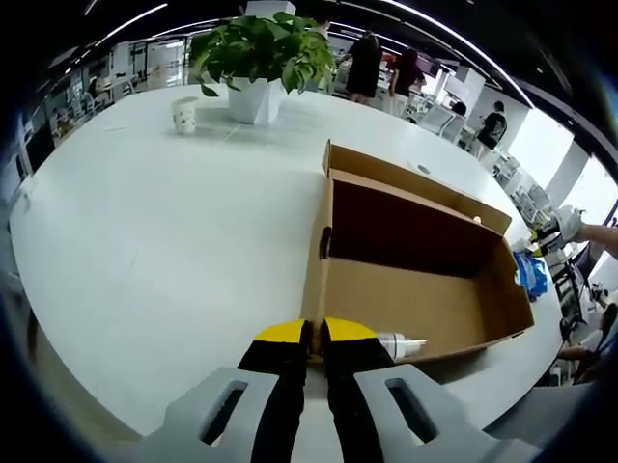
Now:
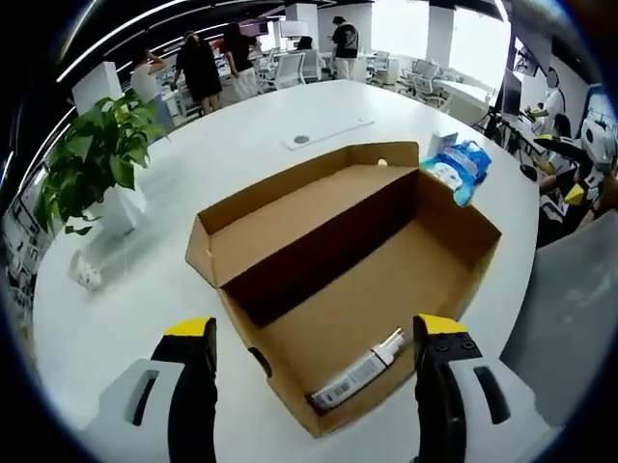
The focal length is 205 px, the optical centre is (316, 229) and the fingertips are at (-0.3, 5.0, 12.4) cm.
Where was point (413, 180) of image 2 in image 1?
[494, 243]
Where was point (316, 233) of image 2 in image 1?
[414, 209]
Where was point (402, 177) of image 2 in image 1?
[489, 230]
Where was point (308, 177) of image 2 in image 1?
[420, 191]
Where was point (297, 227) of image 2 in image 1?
[404, 197]
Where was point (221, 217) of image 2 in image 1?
[346, 163]
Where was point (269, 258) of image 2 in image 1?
[376, 192]
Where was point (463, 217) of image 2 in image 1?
[513, 294]
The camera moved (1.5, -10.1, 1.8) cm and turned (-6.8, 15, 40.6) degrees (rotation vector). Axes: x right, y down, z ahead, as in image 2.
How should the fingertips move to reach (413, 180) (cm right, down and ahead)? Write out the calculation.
Same point in image 1: (494, 243)
Lens distortion: too large to triangulate
Estimated depth ≈ 26.2 cm
Right of the camera ≈ 13.9 cm
Down from the camera ≈ -6.9 cm
Offset = (right, down, depth) - fingertips = (13.9, -6.9, 26.2) - (-0.3, 5.0, 12.4) = (14.2, -11.9, 13.8) cm
Would closing now pinch that exact spot? no
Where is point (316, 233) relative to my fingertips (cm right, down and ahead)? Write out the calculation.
Same point in image 1: (414, 209)
Lens distortion: too large to triangulate
Estimated depth ≈ 20.2 cm
Right of the camera = (x - centre x) × depth / focal length = (316 - 316) × 20.2 / 205 = 0.0 cm
Down from the camera = (y - centre y) × depth / focal length = (233 - 229) × 20.2 / 205 = 0.4 cm
Offset = (right, down, depth) - fingertips = (0.0, 0.4, 20.2) - (-0.3, 5.0, 12.4) = (0.3, -4.6, 7.8) cm
Would closing now pinch that exact spot? no
